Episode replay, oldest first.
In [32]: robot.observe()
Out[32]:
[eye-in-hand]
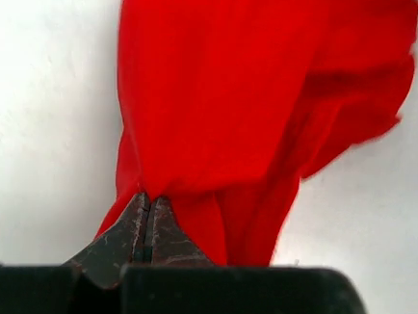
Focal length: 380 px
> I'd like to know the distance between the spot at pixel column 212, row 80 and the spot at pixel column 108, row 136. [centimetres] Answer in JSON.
{"answer_cm": 9.3}
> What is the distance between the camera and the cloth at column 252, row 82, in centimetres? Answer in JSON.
{"answer_cm": 26.4}
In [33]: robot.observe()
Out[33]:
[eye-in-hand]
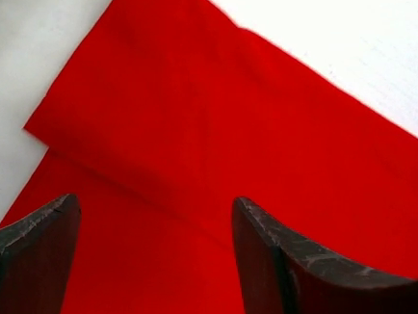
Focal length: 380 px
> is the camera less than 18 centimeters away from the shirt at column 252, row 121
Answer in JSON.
{"answer": false}
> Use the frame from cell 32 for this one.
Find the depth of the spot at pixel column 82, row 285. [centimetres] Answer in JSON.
{"answer_cm": 4.1}
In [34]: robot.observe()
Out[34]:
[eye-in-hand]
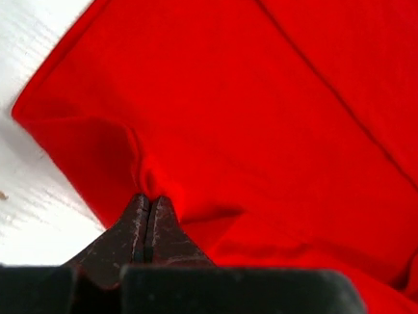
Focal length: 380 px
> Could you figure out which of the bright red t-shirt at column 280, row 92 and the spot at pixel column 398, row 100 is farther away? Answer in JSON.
{"answer": "spot at pixel column 398, row 100"}
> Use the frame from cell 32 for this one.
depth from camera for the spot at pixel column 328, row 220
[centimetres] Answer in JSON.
{"answer_cm": 29.9}
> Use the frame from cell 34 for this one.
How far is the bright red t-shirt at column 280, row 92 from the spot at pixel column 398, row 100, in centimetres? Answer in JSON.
{"answer_cm": 11.2}
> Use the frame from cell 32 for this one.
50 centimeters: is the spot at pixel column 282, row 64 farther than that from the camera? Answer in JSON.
{"answer": false}
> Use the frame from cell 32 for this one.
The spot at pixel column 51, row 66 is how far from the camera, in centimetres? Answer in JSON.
{"answer_cm": 28.4}
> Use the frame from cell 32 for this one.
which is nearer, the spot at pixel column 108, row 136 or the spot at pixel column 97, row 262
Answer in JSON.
{"answer": "spot at pixel column 97, row 262"}
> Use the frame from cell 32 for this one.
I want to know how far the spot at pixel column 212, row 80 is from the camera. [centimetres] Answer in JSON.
{"answer_cm": 25.4}
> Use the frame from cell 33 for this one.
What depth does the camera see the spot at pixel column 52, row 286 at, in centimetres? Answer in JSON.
{"answer_cm": 11.5}
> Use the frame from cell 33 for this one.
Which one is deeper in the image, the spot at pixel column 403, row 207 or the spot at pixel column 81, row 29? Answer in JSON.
{"answer": "spot at pixel column 403, row 207"}
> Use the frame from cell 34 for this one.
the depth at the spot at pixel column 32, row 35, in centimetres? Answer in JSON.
{"answer_cm": 17.7}
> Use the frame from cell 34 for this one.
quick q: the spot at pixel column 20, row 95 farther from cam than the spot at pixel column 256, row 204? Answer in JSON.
{"answer": false}
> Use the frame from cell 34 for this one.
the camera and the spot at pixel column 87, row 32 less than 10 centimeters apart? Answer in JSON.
{"answer": false}
